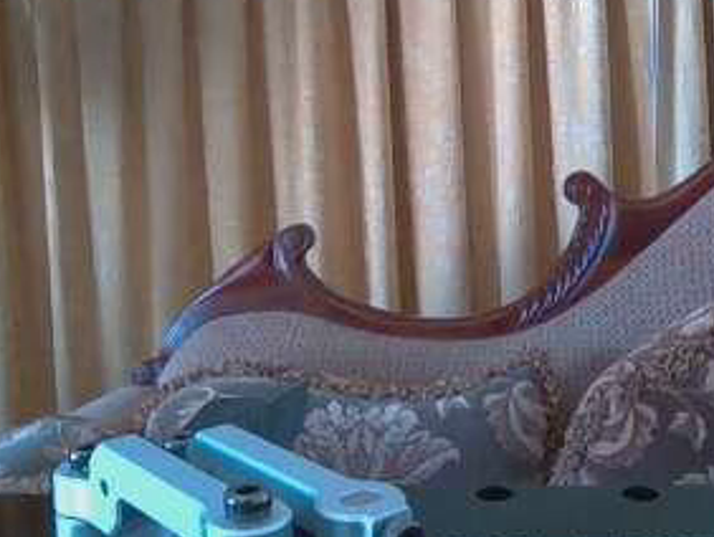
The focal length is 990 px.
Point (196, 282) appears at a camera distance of 2.64 m.
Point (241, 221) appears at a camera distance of 2.57 m.
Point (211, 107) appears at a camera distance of 2.55 m.
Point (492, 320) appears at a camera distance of 1.85 m.
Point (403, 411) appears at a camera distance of 1.67 m.
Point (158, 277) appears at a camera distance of 2.67 m.
